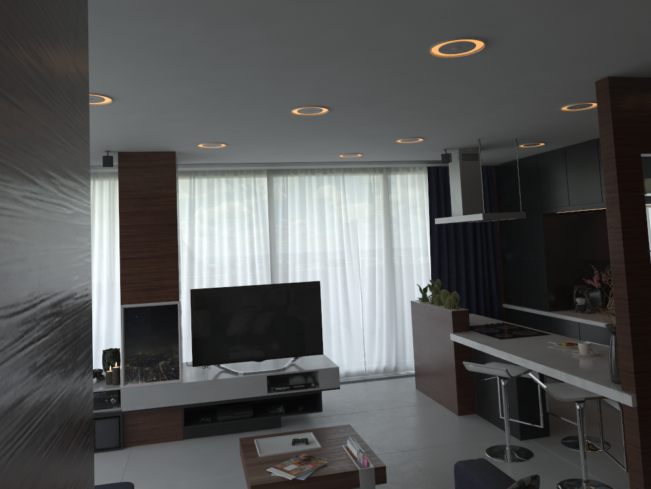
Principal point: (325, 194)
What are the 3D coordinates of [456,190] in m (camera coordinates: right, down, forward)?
(1.36, -0.04, 5.84)

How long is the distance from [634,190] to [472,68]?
47.6 inches

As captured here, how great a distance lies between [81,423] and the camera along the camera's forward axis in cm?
82

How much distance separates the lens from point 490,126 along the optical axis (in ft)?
15.1

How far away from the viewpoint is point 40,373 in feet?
2.03

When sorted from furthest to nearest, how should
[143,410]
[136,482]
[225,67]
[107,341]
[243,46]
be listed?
[107,341] > [143,410] > [136,482] > [225,67] > [243,46]

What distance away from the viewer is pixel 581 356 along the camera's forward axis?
409cm

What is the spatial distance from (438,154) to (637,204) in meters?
3.00

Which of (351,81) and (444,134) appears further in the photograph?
(444,134)

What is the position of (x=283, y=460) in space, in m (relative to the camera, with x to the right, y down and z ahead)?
(-0.26, 1.65, 3.49)

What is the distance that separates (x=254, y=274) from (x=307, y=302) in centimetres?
138

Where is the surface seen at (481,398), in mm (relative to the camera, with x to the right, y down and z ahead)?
(1428, 1863, 5137)

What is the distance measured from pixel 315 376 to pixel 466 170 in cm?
254

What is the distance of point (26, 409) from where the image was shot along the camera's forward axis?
1.85 feet

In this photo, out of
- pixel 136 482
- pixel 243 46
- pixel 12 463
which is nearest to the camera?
pixel 12 463

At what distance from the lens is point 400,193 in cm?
718

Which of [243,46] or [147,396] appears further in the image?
[147,396]

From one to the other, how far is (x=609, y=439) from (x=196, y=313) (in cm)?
363

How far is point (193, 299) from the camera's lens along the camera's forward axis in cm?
519

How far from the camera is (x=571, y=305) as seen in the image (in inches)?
252

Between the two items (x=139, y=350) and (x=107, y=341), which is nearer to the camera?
(x=139, y=350)

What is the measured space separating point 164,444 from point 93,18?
3.95 m

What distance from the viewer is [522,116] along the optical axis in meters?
4.26
